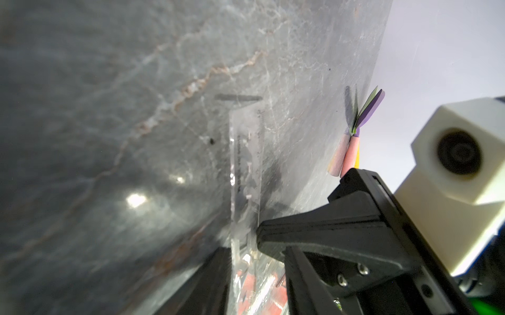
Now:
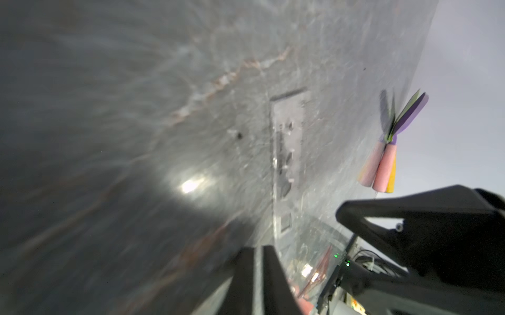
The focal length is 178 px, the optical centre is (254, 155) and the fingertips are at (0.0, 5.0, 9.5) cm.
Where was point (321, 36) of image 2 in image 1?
[288, 40]
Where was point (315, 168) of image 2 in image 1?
[287, 165]
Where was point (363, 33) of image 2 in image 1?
[327, 36]
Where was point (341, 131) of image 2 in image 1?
[310, 128]
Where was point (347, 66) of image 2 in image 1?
[314, 67]
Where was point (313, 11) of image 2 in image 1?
[280, 16]
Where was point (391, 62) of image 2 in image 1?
[352, 62]
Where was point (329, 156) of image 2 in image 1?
[300, 152]
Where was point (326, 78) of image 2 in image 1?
[294, 79]
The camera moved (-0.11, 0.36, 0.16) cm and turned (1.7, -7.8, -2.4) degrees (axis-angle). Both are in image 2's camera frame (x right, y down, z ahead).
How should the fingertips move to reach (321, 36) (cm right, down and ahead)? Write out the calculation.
In image 1: (288, 40)
Lens distortion: small
With the camera's turn undone = (288, 40) rotated by (-1.7, 7.8, 2.4) degrees = (318, 45)
Shift in y = 45 - 36 = 9 px, too small to triangulate
Depth: about 8.7 cm
Right of the camera: about 3.3 cm
Down from the camera: about -5.5 cm
Offset = (right, down, depth) - fingertips = (3.3, -5.5, 8.7) - (0.0, 5.0, 9.5) = (3.3, -10.5, -0.8) cm
If I closed now, would that point be between the fingertips? no
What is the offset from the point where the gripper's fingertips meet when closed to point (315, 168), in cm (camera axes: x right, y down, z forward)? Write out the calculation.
In image 1: (287, 165)
Lens distortion: small
With the camera's turn undone = (287, 165) rotated by (-1.7, 7.8, 2.4) degrees = (312, 173)
Shift in y = 173 - 168 = 5 px, too small to triangulate
Depth: about 13.1 cm
Right of the camera = (x - centre x) * depth / focal length = (315 - 254) * 13.1 / 178 = 4.5 cm
Down from the camera = (y - centre y) * depth / focal length = (168 - 155) * 13.1 / 178 = 1.0 cm
Offset = (right, down, depth) - fingertips = (4.5, 1.0, 13.1) - (0.0, 5.0, 9.5) = (4.5, -4.0, 3.6) cm
If I closed now, would that point be between the fingertips? no
